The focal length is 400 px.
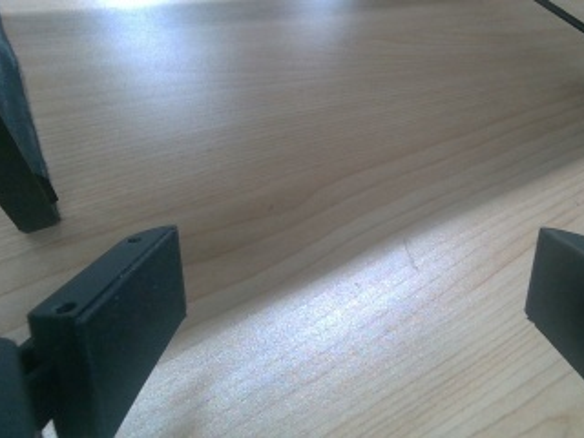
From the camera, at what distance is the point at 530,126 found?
0.244 metres

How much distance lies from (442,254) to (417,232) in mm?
14

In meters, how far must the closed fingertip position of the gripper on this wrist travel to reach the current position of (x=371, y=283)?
0.045

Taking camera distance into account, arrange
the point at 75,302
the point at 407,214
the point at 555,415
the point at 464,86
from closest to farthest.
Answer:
the point at 75,302 < the point at 555,415 < the point at 407,214 < the point at 464,86

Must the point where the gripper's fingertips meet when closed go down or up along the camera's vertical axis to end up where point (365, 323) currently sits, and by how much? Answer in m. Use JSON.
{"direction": "down", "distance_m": 0.030}

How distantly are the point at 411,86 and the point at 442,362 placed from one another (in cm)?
18.2

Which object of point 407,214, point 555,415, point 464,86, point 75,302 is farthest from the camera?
point 464,86

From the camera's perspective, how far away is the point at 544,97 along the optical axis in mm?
272

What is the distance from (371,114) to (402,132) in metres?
0.021

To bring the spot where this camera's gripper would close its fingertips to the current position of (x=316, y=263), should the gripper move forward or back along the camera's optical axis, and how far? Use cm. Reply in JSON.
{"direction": "forward", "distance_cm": 4.1}

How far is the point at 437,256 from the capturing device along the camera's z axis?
16.4cm

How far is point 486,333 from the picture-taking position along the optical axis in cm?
14.5

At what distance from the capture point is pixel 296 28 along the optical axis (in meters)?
0.281

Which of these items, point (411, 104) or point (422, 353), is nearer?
point (422, 353)

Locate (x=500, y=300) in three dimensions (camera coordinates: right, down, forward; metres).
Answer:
(0.085, 0.033, 0.155)

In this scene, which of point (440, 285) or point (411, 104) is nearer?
point (440, 285)

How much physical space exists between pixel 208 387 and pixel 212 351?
0.037ft

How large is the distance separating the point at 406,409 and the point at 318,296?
47 millimetres

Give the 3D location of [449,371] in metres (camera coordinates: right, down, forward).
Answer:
(0.055, 0.053, 0.133)

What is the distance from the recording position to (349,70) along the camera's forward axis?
25.3 cm

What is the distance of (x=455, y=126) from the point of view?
0.755 feet

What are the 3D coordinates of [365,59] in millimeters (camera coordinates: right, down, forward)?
(51, -109, 266)

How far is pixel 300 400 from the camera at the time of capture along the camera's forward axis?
0.121 meters

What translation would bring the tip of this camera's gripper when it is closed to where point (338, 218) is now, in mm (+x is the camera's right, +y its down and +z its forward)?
(2, -8, 57)

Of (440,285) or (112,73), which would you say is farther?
(112,73)

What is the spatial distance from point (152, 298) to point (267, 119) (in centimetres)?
14.1

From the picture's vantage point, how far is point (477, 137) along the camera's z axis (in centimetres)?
22.6
